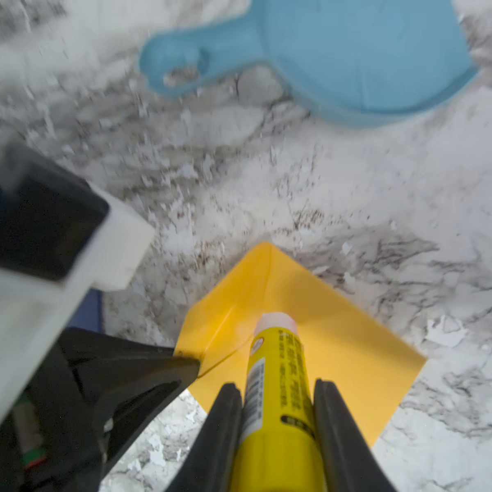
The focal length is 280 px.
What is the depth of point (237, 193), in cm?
19.3
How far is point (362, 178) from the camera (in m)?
0.19
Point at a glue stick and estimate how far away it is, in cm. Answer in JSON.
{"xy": [278, 463], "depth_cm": 5.8}
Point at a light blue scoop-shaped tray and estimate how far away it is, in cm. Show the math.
Location: (368, 60)
Edges: (139, 63), (472, 63)
Size in pixels = 472 - 139 = 333 px
True size ~ 21.2 cm
Depth = focal length * true size / size in pixels = 280 * 21.2 / 333 = 17.8 cm
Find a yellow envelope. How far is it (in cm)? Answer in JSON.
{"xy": [355, 354], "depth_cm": 14.9}
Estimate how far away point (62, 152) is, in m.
0.20
